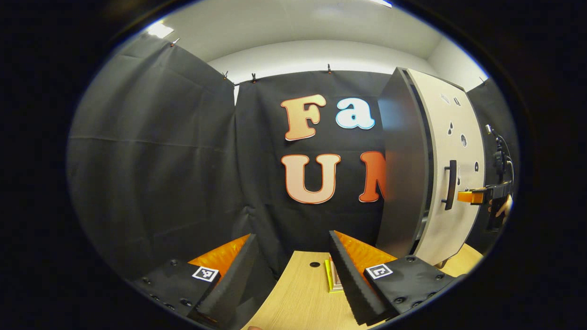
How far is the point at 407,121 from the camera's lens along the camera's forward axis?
0.365 meters

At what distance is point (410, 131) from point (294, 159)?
0.637 meters

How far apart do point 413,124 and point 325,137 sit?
533 mm

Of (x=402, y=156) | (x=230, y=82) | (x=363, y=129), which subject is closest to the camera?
(x=402, y=156)

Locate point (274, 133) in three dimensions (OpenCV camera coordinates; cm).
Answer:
(-11.5, -22.4, 91.0)

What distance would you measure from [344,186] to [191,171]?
76.8 centimetres

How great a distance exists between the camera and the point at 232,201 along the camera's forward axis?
80.4cm

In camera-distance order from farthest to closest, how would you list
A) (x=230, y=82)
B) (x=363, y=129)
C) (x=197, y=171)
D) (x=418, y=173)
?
(x=230, y=82)
(x=363, y=129)
(x=197, y=171)
(x=418, y=173)

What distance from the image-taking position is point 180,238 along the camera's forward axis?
400 millimetres

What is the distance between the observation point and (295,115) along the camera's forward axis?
88.4 cm

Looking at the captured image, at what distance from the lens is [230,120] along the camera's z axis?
872 millimetres

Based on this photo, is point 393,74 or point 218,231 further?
point 218,231

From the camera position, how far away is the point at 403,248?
1.110 feet

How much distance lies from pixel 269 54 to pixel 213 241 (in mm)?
1634

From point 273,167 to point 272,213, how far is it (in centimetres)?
34.9

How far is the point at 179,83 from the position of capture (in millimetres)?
434

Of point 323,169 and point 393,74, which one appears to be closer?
point 393,74

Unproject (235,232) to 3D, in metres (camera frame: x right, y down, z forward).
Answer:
(-0.330, 0.438, 0.742)

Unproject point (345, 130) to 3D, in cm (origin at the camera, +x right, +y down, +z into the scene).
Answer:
(29.6, -22.1, 80.1)

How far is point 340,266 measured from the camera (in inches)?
3.54

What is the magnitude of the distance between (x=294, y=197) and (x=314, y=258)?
0.457 meters

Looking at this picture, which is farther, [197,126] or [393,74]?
[197,126]

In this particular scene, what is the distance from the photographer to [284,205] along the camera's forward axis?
0.912 metres
